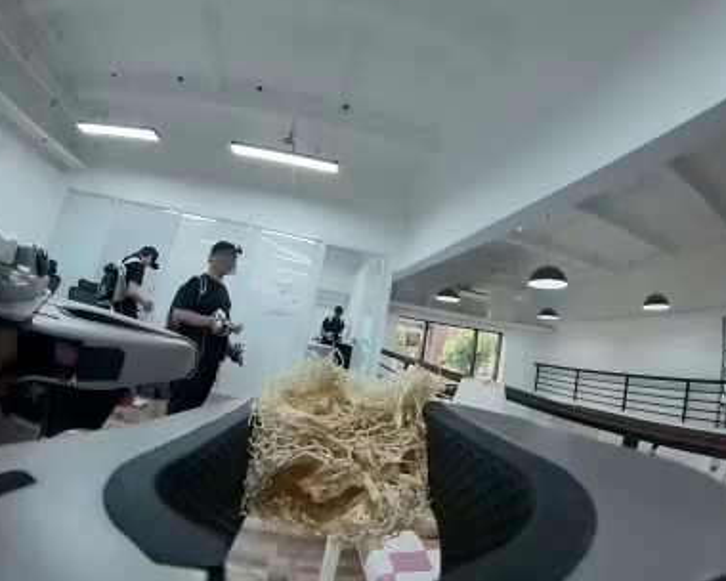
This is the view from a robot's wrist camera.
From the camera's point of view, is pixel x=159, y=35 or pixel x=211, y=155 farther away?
Pixel x=211, y=155 is further away.
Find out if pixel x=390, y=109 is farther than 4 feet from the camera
Yes
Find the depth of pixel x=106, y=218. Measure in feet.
Roughly 11.0 feet from the viewpoint.
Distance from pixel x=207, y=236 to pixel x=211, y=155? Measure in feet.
Approximately 4.1 feet.
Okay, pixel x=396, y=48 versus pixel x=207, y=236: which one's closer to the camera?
It's pixel x=396, y=48.
